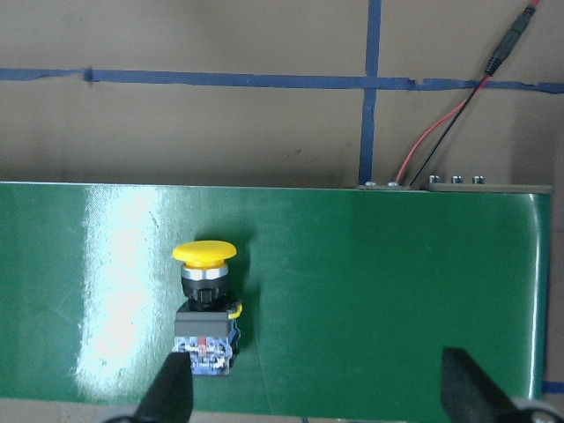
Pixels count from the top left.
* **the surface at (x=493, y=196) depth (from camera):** 0.261 meters
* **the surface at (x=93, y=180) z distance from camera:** 0.349 meters
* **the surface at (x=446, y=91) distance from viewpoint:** 0.328 meters
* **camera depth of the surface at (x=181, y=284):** 0.277 meters
